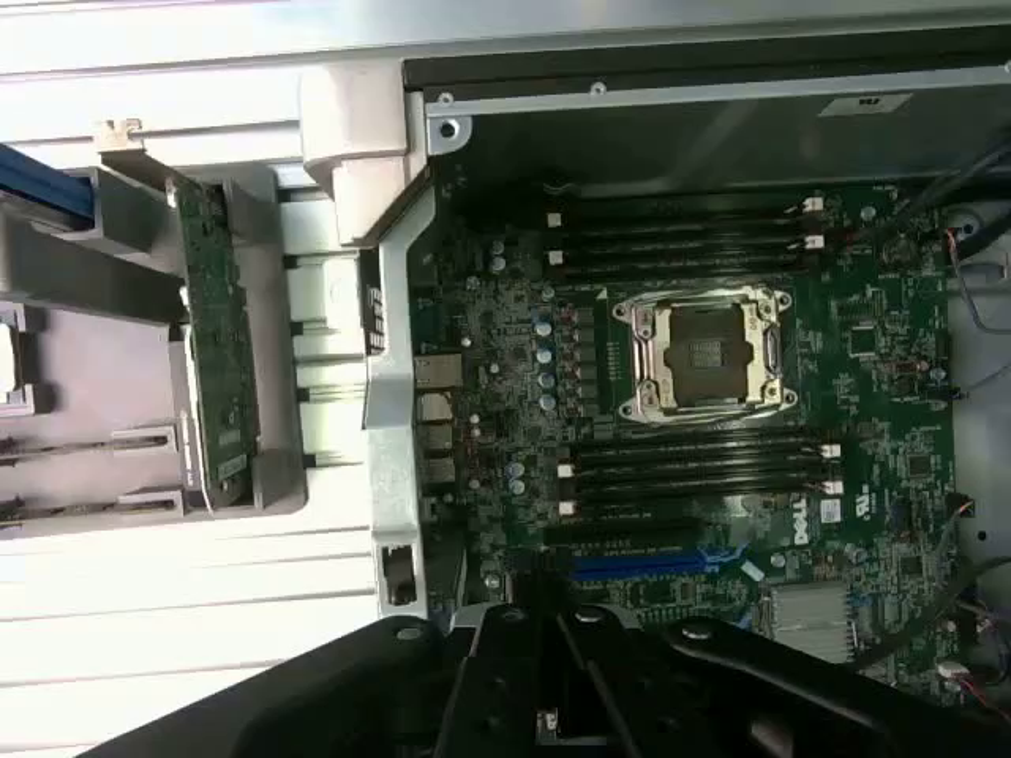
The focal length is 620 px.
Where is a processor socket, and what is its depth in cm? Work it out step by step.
Position in the image: (706, 354)
Opposite edges: (632, 360), (780, 350)
Size in pixels = √((780 − 632)² + (360 − 350)²) = 148 px
Real size ≈ 8.5 cm
Depth = focal length × real size ÷ size in pixels = 620 × 8.5 ÷ 148 = 35.6 cm
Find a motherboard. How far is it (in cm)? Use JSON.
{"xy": [686, 394], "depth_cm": 35.1}
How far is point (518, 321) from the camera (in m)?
0.352
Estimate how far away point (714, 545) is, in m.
0.356
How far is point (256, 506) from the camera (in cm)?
32.8
